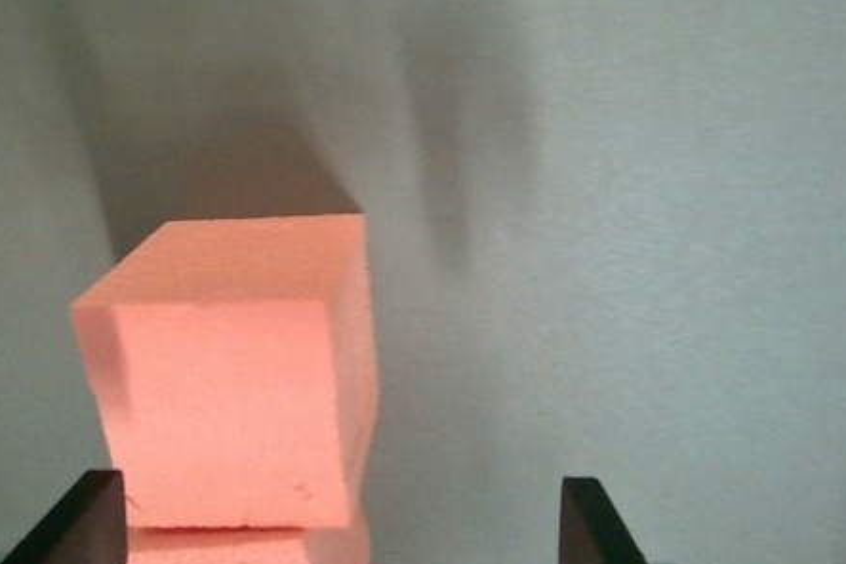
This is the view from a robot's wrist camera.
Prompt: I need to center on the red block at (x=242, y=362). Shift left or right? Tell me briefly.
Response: Hmm, left.

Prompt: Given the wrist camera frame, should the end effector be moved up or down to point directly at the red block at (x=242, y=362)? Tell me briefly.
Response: I'd say up.

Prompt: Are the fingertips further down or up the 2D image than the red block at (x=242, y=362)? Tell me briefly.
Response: The fingertips are further down in the 2D image.

